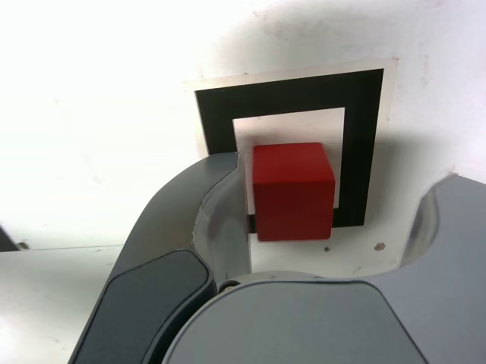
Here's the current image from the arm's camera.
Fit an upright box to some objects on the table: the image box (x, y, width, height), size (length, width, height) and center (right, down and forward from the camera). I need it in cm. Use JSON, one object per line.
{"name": "red cube", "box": [253, 143, 83, 98], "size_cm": [3.9, 3.7, 4.2], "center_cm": [2.6, 0.3, 16.6]}

